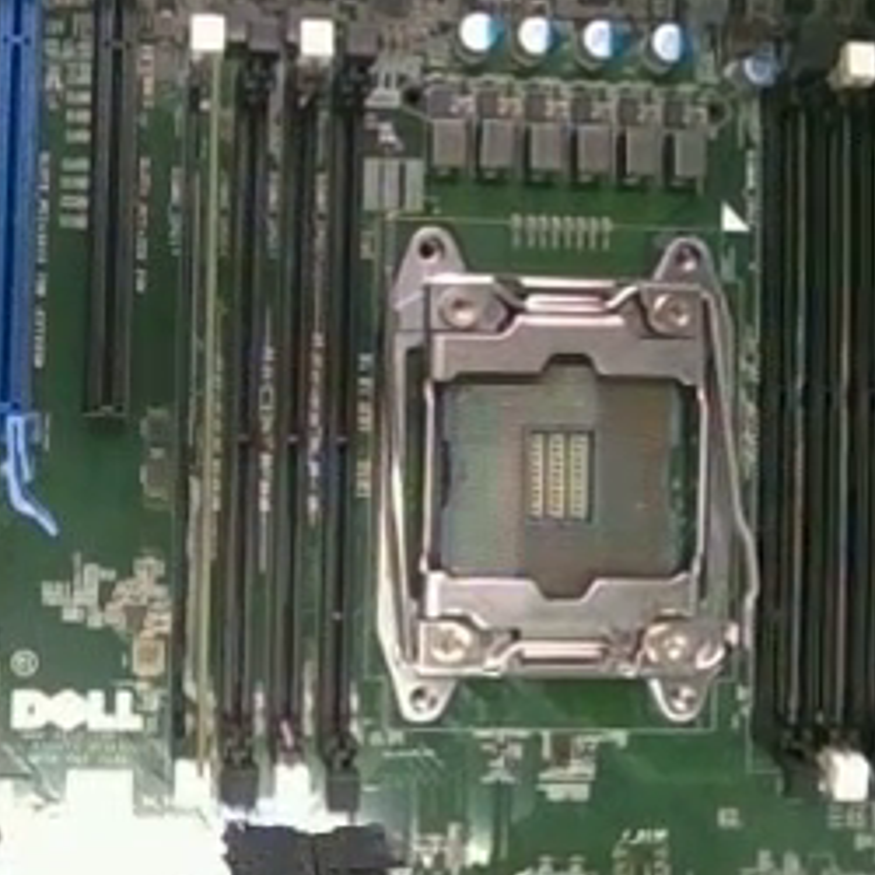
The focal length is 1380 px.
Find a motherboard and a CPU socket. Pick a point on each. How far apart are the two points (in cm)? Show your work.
Motherboard: at (225, 299), depth ≈ 29.0 cm
CPU socket: at (561, 467), depth ≈ 29.3 cm
Gap in the image plane ≈ 8.0 cm
Depth gap = 29.3 - 29.0 = 0.3 cm
Straight-line distance = √(gap in the image plane² + depth gap²) = √(8.0² + 0.3²) = 8.0 cm
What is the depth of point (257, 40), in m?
0.273
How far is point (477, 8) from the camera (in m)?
0.298
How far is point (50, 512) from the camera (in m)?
0.287
